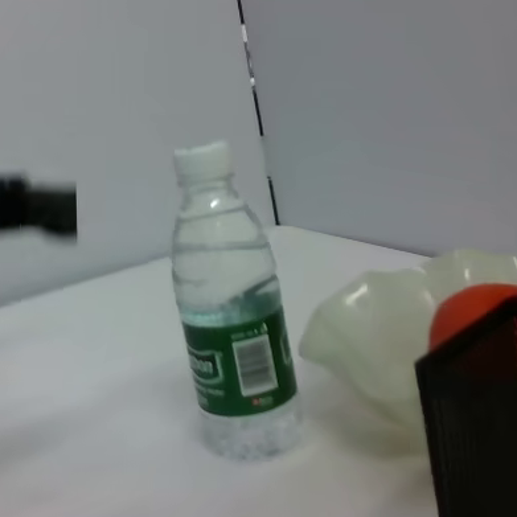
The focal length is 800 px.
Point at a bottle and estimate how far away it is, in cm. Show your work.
Pixel: (236, 319)
Endpoints: (200, 146), (258, 458)
Apparent size = sqrt((258 - 200)^2 + (458 - 146)^2) = 317 px
True size: about 17.9 cm
Depth = focal length * true size / apparent size = 800 * 17.9 / 317 = 45.2 cm
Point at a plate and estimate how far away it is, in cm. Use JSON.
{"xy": [373, 332], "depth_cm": 52.0}
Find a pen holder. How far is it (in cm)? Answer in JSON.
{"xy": [505, 411], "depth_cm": 26.5}
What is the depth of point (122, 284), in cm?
86.1
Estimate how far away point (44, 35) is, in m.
0.868
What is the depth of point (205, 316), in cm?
44.1
